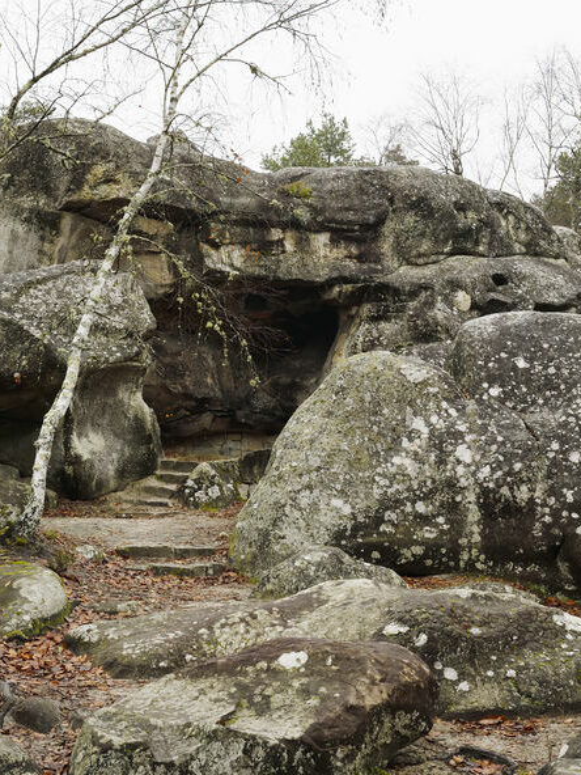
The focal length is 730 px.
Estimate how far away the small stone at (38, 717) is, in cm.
488.7
